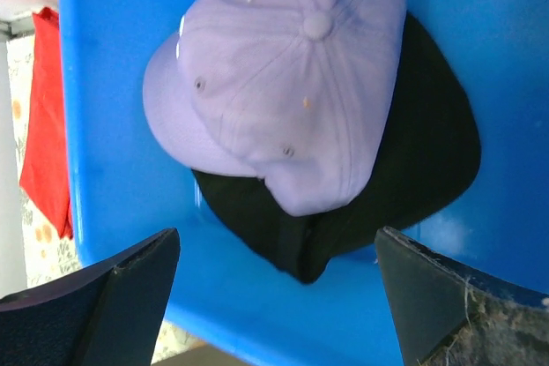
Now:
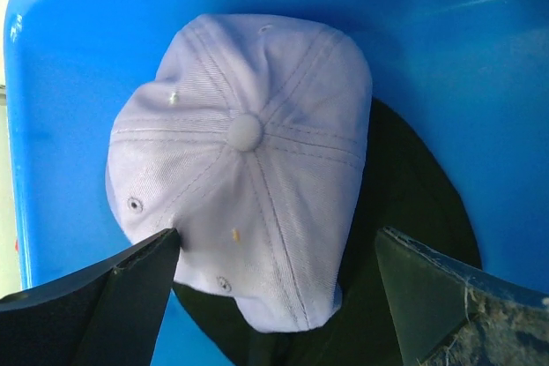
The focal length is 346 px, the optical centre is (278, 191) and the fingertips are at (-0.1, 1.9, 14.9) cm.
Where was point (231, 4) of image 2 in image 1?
out of view
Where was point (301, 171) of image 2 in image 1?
[358, 59]
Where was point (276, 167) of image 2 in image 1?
[339, 54]
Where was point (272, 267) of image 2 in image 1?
[333, 130]
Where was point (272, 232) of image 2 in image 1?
[335, 101]
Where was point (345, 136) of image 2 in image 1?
[390, 37]
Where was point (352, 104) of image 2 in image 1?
[395, 15]
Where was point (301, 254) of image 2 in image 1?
[357, 120]
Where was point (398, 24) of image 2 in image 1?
out of view
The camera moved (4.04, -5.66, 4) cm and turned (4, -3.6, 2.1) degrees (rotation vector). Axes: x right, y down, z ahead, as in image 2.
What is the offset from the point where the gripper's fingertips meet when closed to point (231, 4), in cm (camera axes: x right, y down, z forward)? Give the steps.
Same point in image 1: out of view, so can't triangulate
Estimated depth ≈ 20.3 cm
Right of the camera = (x − centre x) × depth ÷ focal length = (231 − 278) × 20.3 ÷ 346 = -2.8 cm
Down from the camera = (y − centre y) × depth ÷ focal length = (4 − 191) × 20.3 ÷ 346 = -11.0 cm
From the fingertips = (right, down, depth) − fingertips = (-2.8, -11.0, 20.3) − (-0.1, 1.9, 14.9) = (-2.7, -12.9, 5.4) cm
Would the fingertips close on that exact spot? no
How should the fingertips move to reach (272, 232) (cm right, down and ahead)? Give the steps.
Same point in image 1: (335, 101)
Lens distortion: small
With the camera's turn undone = (335, 101) rotated by (-4, 3.6, -2.1) degrees = (354, 123)
Shift in y = 123 − 232 = -109 px
Pixels from centre = 123 − 191 = -68 px
Depth = (focal length × move down − pixels from centre × move ahead) ÷ shift = (346 × (-5.66) − (-68) × 4) ÷ (-109) = (-1958.36 − (-272)) ÷ (-109) = -1686.36 ÷ (-109) = 15.5 cm
Right of the camera = (x − centre x) × depth ÷ focal length = (272 − 278) × 15.5 ÷ 346 = -0.3 cm
Down from the camera = (y − centre y) × depth ÷ focal length = (232 − 191) × 15.5 ÷ 346 = 1.8 cm
From the fingertips = (right, down, depth) − fingertips = (-0.3, 1.8, 15.5) − (-0.1, 1.9, 14.9) = (-0.2, -0.1, 0.6) cm
Would the fingertips close on that exact spot? yes
